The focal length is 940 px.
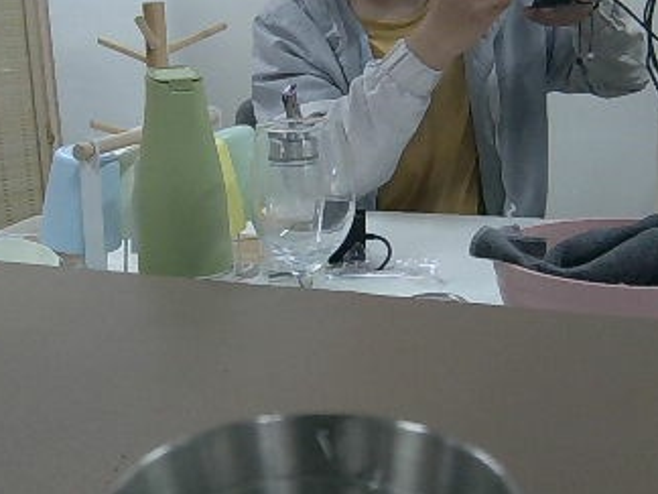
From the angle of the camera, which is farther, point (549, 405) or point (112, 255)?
point (112, 255)

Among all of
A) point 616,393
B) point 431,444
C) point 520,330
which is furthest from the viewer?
point 520,330

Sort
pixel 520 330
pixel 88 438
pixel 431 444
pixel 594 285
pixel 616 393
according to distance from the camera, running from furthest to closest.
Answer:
pixel 594 285 → pixel 520 330 → pixel 616 393 → pixel 88 438 → pixel 431 444

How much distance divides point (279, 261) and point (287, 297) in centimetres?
12.0

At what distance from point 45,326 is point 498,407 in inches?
10.49

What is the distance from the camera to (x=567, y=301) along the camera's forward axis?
0.609m

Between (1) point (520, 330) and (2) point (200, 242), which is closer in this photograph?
(1) point (520, 330)

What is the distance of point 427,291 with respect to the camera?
2.947 feet

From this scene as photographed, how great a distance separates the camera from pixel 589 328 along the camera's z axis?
1.653 ft

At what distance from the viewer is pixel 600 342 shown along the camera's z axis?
0.483 m

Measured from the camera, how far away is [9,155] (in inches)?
74.47

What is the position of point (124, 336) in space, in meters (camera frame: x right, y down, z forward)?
(-0.111, 0.049, 0.511)

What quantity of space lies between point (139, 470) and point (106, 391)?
33.3 cm

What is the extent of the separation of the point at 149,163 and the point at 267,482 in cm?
56.7

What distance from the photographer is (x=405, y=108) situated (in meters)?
1.151

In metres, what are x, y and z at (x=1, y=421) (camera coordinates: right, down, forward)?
(-0.144, 0.077, 0.408)

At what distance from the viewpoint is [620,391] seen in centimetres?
42.3

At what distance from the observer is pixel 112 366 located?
18.39 inches

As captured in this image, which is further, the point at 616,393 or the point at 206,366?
the point at 206,366

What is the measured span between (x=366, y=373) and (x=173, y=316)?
143mm

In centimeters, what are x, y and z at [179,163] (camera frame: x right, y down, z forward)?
(-10.7, -5.9, 66.8)

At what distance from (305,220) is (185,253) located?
0.299 ft

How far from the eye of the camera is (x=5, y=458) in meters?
0.373
